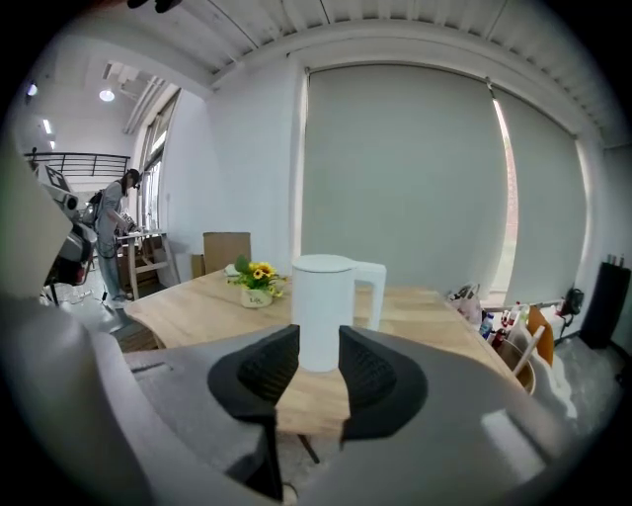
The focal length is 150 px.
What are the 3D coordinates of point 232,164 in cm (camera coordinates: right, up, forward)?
(-72.4, 74.7, 106.9)

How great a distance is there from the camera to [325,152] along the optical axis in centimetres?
99.7

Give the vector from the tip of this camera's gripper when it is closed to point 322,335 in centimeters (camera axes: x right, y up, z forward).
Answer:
(1.7, -10.8, 15.8)

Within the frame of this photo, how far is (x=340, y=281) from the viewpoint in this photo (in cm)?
25.3

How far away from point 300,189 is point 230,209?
0.618 metres

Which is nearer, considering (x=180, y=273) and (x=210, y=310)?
(x=210, y=310)

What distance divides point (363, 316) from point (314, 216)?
796 mm

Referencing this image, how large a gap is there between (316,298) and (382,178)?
988 mm

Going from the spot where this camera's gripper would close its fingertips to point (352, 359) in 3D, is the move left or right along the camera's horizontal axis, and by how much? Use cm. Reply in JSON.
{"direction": "right", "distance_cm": 3.0}

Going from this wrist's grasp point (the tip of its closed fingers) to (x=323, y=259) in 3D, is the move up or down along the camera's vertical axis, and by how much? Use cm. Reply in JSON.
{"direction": "up", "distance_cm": 3.7}

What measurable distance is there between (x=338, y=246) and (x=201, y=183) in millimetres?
1488

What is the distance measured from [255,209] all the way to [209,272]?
83.3cm

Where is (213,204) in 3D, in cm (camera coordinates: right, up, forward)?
(-96.2, 44.4, 119.0)

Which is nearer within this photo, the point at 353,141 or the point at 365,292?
the point at 365,292

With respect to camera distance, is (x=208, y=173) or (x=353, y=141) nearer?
(x=353, y=141)

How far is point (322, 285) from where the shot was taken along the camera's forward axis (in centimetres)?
25.0

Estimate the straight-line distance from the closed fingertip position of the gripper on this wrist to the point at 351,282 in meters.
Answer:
0.174

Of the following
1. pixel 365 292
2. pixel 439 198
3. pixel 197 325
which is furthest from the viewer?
pixel 439 198

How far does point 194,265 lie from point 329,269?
5.780ft

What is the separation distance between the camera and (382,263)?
0.999 meters

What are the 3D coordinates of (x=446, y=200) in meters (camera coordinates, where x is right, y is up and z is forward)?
(0.887, 0.354, 0.800)

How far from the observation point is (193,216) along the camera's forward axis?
1315mm

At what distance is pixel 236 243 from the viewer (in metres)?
1.143

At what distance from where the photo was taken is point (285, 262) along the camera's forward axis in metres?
1.009

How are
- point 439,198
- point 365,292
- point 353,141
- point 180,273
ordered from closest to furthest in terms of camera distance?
point 365,292, point 439,198, point 353,141, point 180,273

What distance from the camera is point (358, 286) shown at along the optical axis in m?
0.782

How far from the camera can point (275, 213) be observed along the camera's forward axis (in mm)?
995
